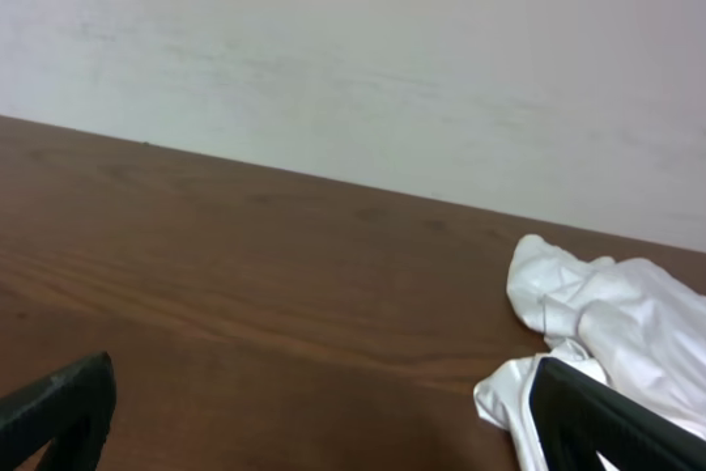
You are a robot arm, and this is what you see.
Estimate how far from the lens the white cloth at pixel [647, 335] is. Answer in cm.
=> 35.8
Figure out whether the white cloth at pixel [647, 335] lies left or right of the hand.
=> right
